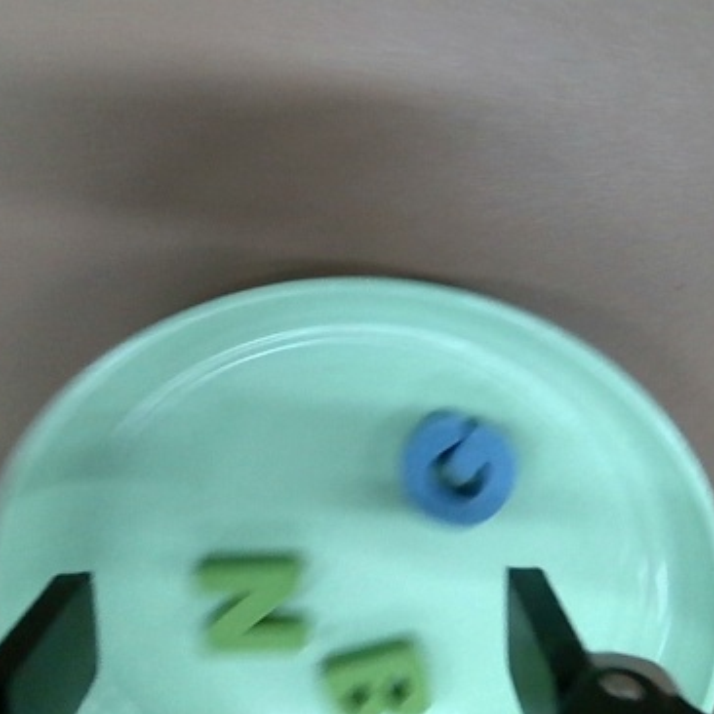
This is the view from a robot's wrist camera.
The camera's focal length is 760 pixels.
- By how much, and which way, is the pale green plate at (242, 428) off to the side of the gripper? I need it in meters. No need to be exact.
- Left: 0.02 metres
- Should the end effector go left or right so it's aligned with the green letter at (260, 582)?
A) left
B) right
- A)
- The pale green plate relative to the end effector axis, up/down, as seen from the wrist camera?
A) down: 0.02 metres
B) up: 0.02 metres
- B)
